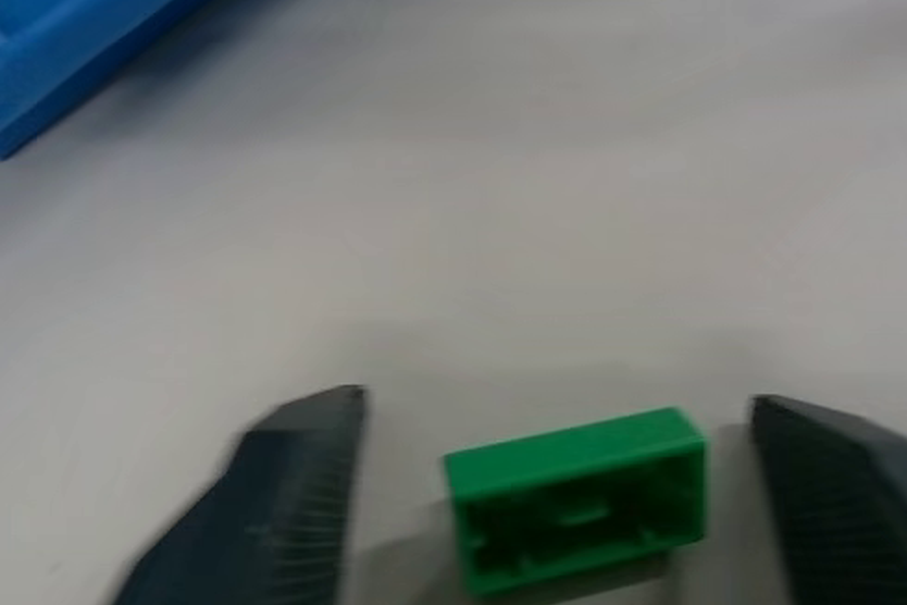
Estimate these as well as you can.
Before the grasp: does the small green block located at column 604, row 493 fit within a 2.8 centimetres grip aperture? Yep
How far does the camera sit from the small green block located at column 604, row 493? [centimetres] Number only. 9.3
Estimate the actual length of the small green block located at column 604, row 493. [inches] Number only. 1.2
